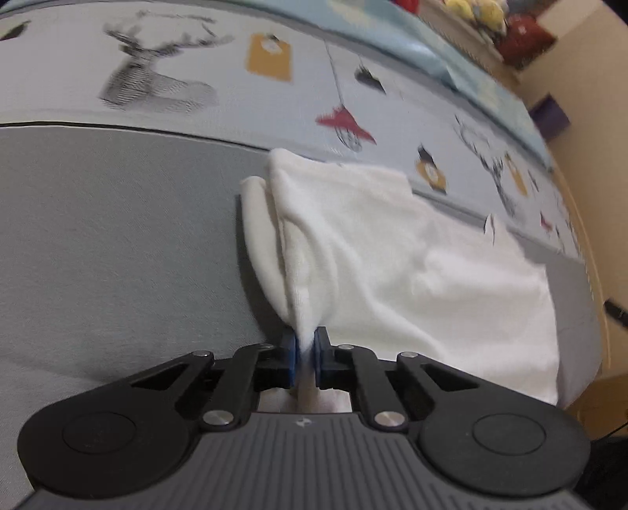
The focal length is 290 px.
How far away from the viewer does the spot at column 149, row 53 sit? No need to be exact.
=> Depth: 0.23 m.
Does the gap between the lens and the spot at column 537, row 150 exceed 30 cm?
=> yes
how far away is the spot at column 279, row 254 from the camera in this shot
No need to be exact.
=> Its depth is about 0.18 m.
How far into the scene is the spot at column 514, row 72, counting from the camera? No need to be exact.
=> It's roughly 1.02 m from the lens.
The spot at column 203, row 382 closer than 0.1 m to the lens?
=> yes
